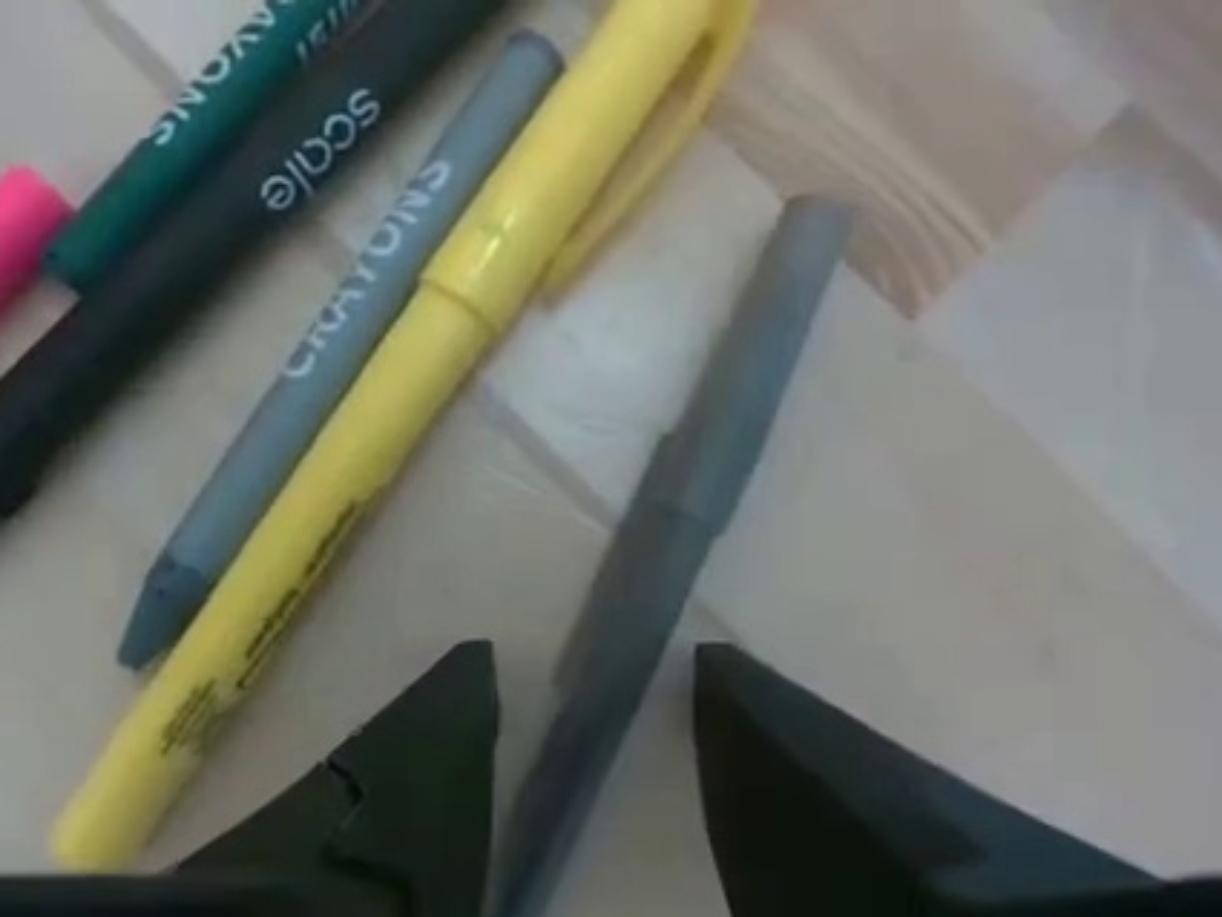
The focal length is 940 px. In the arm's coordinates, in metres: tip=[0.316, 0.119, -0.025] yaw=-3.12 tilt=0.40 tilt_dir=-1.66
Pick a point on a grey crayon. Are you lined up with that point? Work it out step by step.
Grey crayon: at (360, 346)
Going straight down, the gripper lands at: (596, 682)
Gap right in the image ≈ -0.026 m
Gap up in the image ≈ 0.037 m
Image right, in the arm's axes = (cos(yaw), sin(yaw)) = (cos(-3.12), sin(-3.12)) = (-1.000, -0.022)
Image up, in the arm's axes = (-sin(yaw), cos(yaw)) = (0.022, -1.000)
Move = gap right × image right + gap up × image up = -0.026 × (-1.000, -0.022) + 0.037 × (0.022, -1.000) = (0.027, -0.036) m
Target = tip + move = (0.316, 0.119) + (0.027, -0.036) = (0.343, 0.083) m
Length of the move = √(0.027² + (-0.036)²) = 0.045 m
Lined up (within 0.02 m)? 0.045 ≥ 0.02, so no
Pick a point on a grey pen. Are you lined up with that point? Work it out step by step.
Grey pen: at (688, 490)
Going straight down, the gripper lands at: (596, 682)
Gap right in the image ≈ 0.008 m
Gap up in the image ≈ 0.022 m
Image right, in the arm's axes = (cos(yaw), sin(yaw)) = (cos(-3.12), sin(-3.12)) = (-1.000, -0.022)
Image up, in the arm's axes = (-sin(yaw), cos(yaw)) = (0.022, -1.000)
Move = gap right × image right + gap up × image up = 0.008 × (-1.000, -0.022) + 0.022 × (0.022, -1.000) = (-0.008, -0.022) m
Target = tip + move = (0.316, 0.119) + (-0.008, -0.022) = (0.308, 0.097) m
Length of the move = √((-0.008)² + (-0.022)²) = 0.023 m
Lined up (within 0.02 m)? 0.023 ≥ 0.02, so no
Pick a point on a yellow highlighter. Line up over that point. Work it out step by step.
Yellow highlighter: at (418, 378)
Going straight down, the gripper lands at: (596, 682)
Gap right in the image ≈ -0.020 m
Gap up in the image ≈ 0.032 m
Image right, in the arm's axes = (cos(yaw), sin(yaw)) = (cos(-3.12), sin(-3.12)) = (-1.000, -0.022)
Image up, in the arm's axes = (-sin(yaw), cos(yaw)) = (0.022, -1.000)
Move = gap right × image right + gap up × image up = -0.020 × (-1.000, -0.022) + 0.032 × (0.022, -1.000) = (0.021, -0.032) m
Target = tip + move = (0.316, 0.119) + (0.021, -0.032) = (0.337, 0.087) m
Length of the move = √(0.021² + (-0.032)²) = 0.038 m
Lined up to begin with (within 0.02 m)? 0.038 ≥ 0.02, so no
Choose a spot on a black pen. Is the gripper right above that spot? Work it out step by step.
Black pen: at (130, 346)
Going straight down, the gripper lands at: (596, 682)
Gap right in the image ≈ -0.050 m
Gap up in the image ≈ 0.037 m
Image right, in the arm's axes = (cos(yaw), sin(yaw)) = (cos(-3.12), sin(-3.12)) = (-1.000, -0.022)
Image up, in the arm's axes = (-sin(yaw), cos(yaw)) = (0.022, -1.000)
Move = gap right × image right + gap up × image up = -0.050 × (-1.000, -0.022) + 0.037 × (0.022, -1.000) = (0.051, -0.036) m
Target = tip + move = (0.316, 0.119) + (0.051, -0.036) = (0.367, 0.083) m
Length of the move = √(0.051² + (-0.036)²) = 0.062 m
Lined up (within 0.02 m)? 0.062 ≥ 0.02, so no
